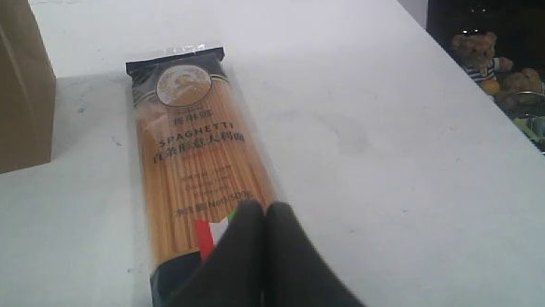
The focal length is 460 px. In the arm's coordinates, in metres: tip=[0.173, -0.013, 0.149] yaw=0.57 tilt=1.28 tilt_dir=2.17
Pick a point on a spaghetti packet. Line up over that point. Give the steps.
Spaghetti packet: pixel (196, 162)
Where the gripper would land: below the image
Error right in the image ≈ -0.061 m
Error up in the image ≈ 0.168 m
Image right, in the arm's axes = (cos(yaw), sin(yaw)) = (cos(0.57), sin(0.57)) = (0.842, 0.540)
Image up, in the arm's axes = (-sin(yaw), cos(yaw)) = (-0.540, 0.842)
Move = error right · image right + error up · image up = -0.061 · (0.842, 0.540) + 0.168 · (-0.540, 0.842) = (-0.142, 0.109) m
Goal = tip + move = (0.173, -0.013) + (-0.142, 0.109) = (0.031, 0.096) m
Distance to move = √((-0.142)² + 0.109²) = 0.179 m
Already lined up (within 0.02 m)? 0.179 ≥ 0.02, so no
